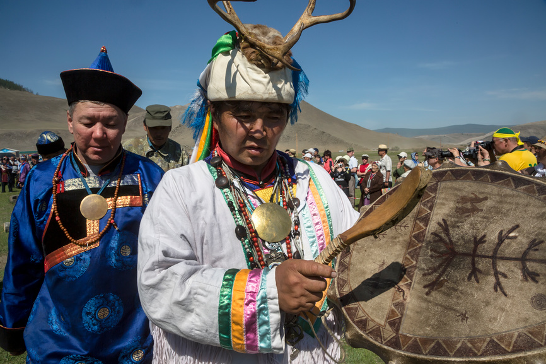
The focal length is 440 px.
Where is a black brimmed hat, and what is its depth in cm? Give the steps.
Position in the image: (100, 84)
Endpoints: (60, 76), (141, 94)
Span in pixels = √((141 − 60)² + (94 − 76)²) = 83 px
True span ≈ 22.1 cm
Distance = focal length × true span ÷ span in pixels = 440 × 22.1 ÷ 83 = 117.2 cm
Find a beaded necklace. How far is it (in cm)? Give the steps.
Position in the image: (246, 209)
Endpoints: (216, 152), (284, 259)
Span in pixels = √((284 − 216)² + (259 − 152)²) = 127 px
True span ≈ 29.5 cm
Distance = focal length × true span ÷ span in pixels = 440 × 29.5 ÷ 127 = 102.2 cm
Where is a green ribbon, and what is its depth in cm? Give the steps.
Position in the image: (226, 309)
Endpoints: (224, 348), (228, 269)
Span in pixels = √((228 − 224)² + (348 − 269)²) = 79 px
True span ≈ 15.3 cm
Distance = focal length × true span ÷ span in pixels = 440 × 15.3 ÷ 79 = 85.2 cm
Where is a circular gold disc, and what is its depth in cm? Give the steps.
Position in the image: (272, 222)
Endpoints: (257, 207), (285, 237)
Span in pixels = √((285 − 257)² + (237 − 207)²) = 41 px
True span ≈ 9.5 cm
Distance = focal length × true span ÷ span in pixels = 440 × 9.5 ÷ 41 = 102.0 cm
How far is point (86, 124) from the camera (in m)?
1.155
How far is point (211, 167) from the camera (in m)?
1.058
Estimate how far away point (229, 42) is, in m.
0.999
